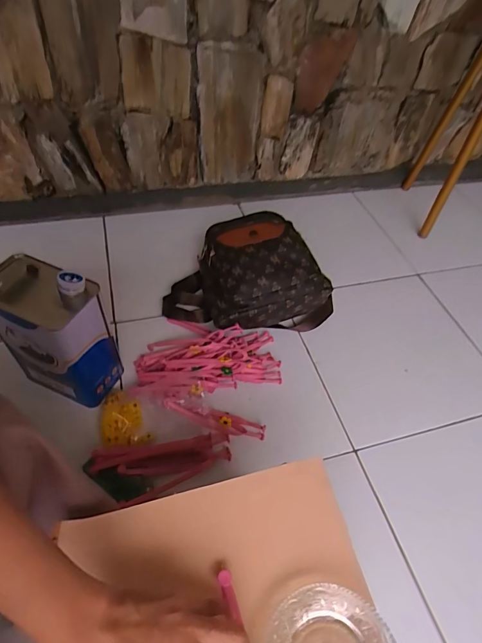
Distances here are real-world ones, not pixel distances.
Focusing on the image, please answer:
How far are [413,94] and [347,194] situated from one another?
301 mm

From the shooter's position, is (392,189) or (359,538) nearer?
(359,538)

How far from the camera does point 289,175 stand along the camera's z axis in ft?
3.600

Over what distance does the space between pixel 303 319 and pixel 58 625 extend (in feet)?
2.212

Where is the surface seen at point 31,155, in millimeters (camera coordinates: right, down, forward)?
(-478, -378, 850)

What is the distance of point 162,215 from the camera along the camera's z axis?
3.473ft

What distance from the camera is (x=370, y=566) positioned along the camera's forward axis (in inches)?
23.69

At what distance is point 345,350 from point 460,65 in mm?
849

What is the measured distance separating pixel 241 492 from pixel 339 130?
0.991m

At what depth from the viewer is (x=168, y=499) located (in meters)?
0.385

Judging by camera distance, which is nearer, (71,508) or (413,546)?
(71,508)

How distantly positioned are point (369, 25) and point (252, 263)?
63.0 centimetres

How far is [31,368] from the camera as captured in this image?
0.647 metres

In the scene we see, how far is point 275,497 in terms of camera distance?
1.309 ft

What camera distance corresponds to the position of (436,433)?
0.716 m

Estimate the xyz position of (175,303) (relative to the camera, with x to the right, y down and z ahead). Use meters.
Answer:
(-0.148, -0.040, 0.849)

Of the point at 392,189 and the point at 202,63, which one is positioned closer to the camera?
the point at 202,63

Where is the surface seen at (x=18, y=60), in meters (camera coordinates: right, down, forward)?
(-0.442, -0.518, 0.740)

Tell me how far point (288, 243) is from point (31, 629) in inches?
27.20

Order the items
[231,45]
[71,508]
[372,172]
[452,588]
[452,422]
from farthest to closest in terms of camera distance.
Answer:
[372,172] → [231,45] → [452,422] → [452,588] → [71,508]

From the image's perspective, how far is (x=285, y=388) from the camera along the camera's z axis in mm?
750

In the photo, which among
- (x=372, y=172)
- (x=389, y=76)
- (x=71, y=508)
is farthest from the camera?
(x=372, y=172)

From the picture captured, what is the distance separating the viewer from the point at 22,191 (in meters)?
0.906
